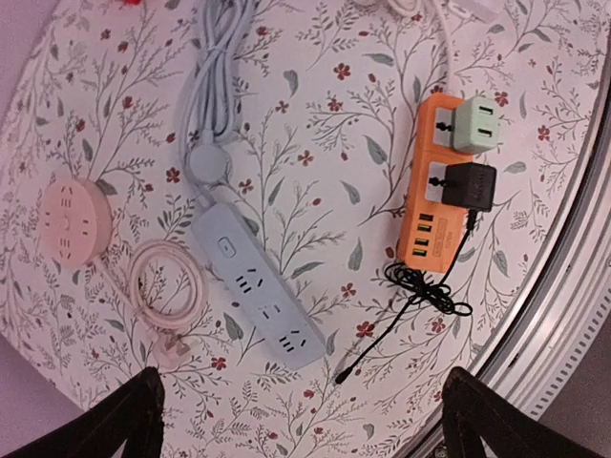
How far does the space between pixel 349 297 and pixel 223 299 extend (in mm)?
127

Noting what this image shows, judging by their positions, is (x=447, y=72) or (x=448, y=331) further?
(x=448, y=331)

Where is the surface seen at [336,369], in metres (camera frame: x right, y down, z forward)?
(0.036, 0.154, 0.319)

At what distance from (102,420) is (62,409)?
1.707ft

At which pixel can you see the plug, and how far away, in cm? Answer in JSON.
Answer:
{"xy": [464, 183], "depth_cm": 22.1}

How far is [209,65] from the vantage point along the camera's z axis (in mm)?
268

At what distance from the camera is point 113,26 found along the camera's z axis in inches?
11.78

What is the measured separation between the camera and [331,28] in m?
0.28

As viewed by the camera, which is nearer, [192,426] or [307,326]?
[307,326]

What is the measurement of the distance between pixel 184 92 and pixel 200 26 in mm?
75

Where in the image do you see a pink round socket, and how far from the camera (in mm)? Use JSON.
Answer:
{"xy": [69, 221], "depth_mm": 296}

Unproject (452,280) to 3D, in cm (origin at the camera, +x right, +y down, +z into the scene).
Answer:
(15.1, 5.6, 30.1)

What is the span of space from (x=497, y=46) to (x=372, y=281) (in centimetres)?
28.6

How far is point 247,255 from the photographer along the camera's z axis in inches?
11.23

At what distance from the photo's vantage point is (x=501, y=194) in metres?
0.29

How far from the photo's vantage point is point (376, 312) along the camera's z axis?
310mm

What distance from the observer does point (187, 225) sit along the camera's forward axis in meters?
0.32

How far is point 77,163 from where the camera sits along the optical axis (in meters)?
0.32
